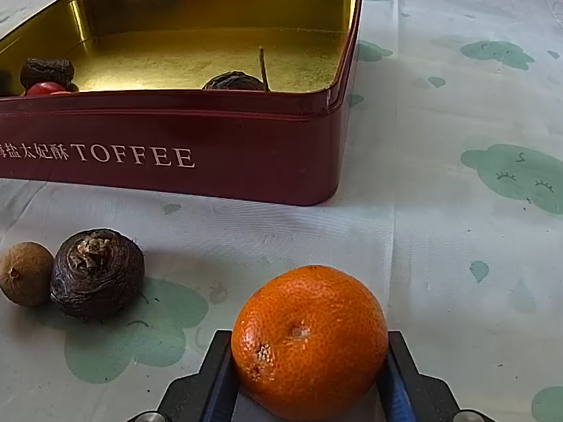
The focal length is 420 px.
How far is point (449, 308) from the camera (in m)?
0.138
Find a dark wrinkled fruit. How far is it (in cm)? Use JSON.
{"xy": [97, 274], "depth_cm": 12.7}
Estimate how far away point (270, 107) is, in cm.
13.6
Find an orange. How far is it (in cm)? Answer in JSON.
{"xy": [311, 335], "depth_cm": 9.7}
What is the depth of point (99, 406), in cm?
11.5
